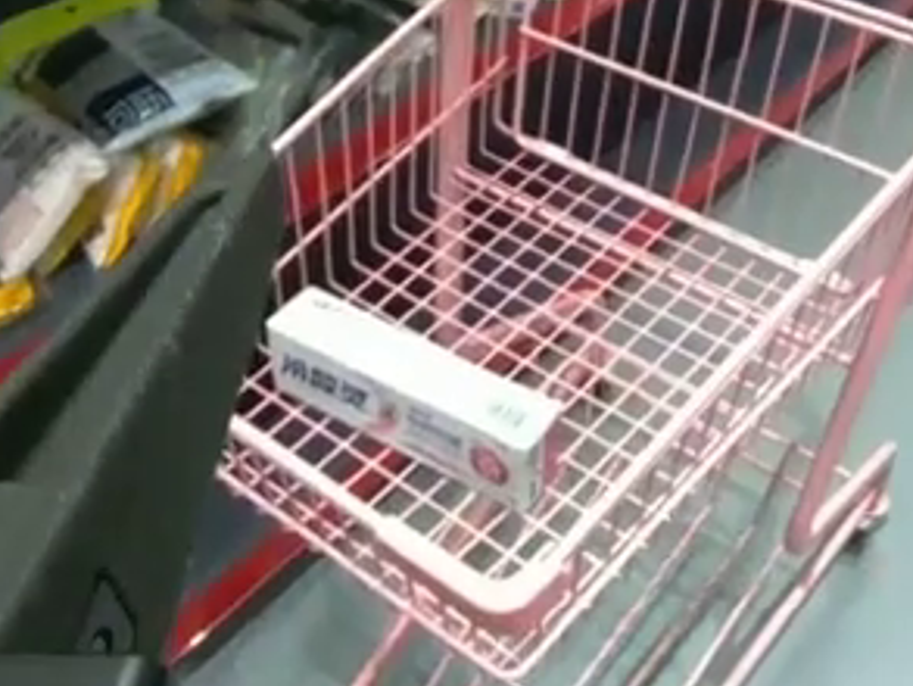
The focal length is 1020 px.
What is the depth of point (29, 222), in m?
0.87
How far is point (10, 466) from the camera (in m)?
0.08
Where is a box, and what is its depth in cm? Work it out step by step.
Position in the image: (453, 413)
Endpoints: (389, 443), (436, 345)
Size in the image = sqrt((436 - 389)^2 + (443 - 345)^2) = 109 px
Physical size ≈ 6.5 cm
Depth = focal length * physical size / size in the image = 1020 * 6.5 / 109 = 60.8 cm
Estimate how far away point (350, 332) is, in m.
0.64
